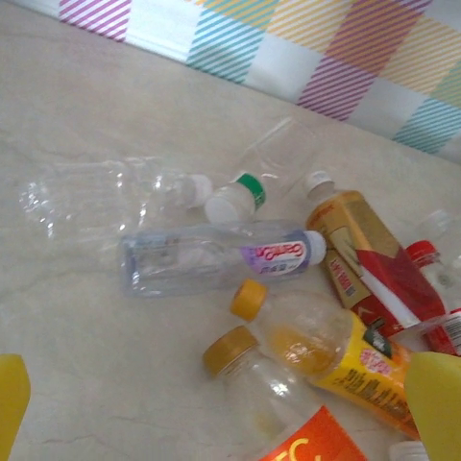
Someone faces the lens and wants the red-labelled tea bottle seen at (358,250). Starting from the purple label seen at (275,255), which way should they reach, their right or left?
=> Left
If your gaze crosses the photo side to side and lands on the purple label seen at (275,255) later than the red-labelled tea bottle seen at (358,250), which edge is it heading toward, right or left?
=> Left
